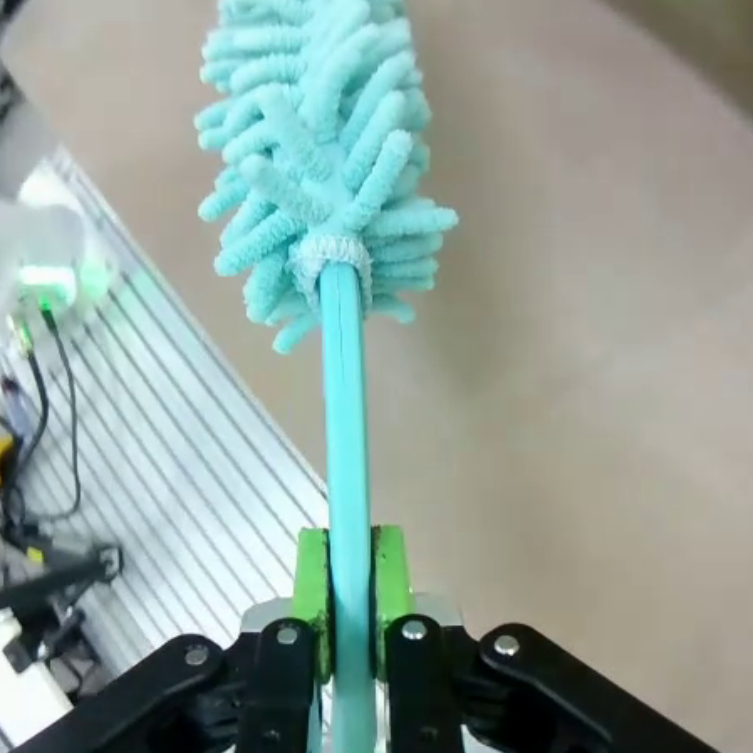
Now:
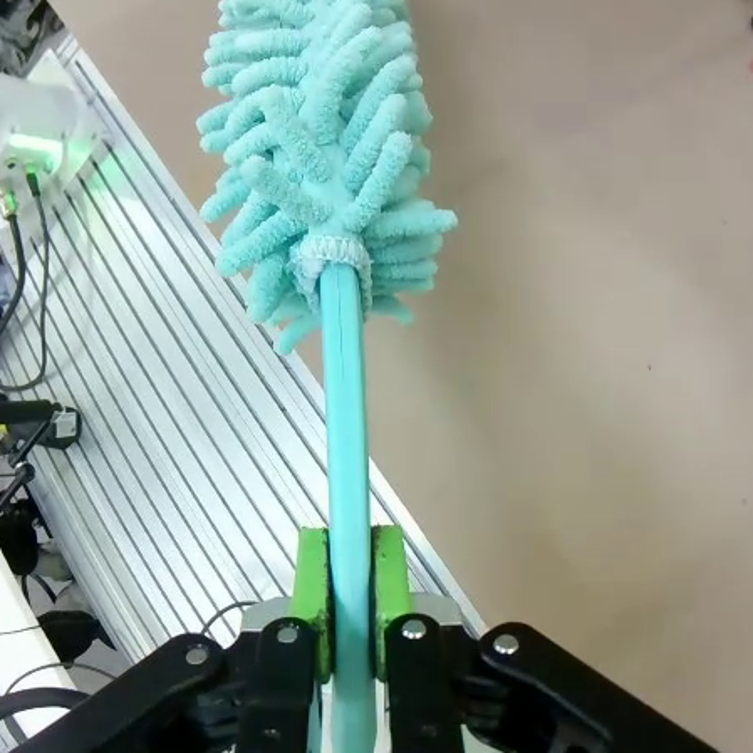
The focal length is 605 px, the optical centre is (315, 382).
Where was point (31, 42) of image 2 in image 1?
[3, 108]
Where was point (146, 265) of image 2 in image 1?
[180, 407]
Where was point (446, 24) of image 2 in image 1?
[510, 207]
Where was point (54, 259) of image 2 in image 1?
[78, 393]
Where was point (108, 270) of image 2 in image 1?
[133, 402]
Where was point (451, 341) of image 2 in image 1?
[522, 535]
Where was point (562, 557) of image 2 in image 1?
hidden
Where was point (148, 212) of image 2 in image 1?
[176, 351]
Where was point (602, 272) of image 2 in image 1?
[661, 471]
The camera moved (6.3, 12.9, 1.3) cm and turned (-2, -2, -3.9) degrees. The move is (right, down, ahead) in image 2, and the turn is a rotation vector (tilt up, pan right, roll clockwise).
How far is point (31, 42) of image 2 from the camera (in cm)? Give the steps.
Match in image 1: (3, 108)
Lens distortion: too large to triangulate
Estimated depth: about 188.7 cm
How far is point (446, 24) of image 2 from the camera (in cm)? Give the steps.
Match in image 1: (510, 207)
Lens distortion: too large to triangulate
Estimated depth: about 36.9 cm
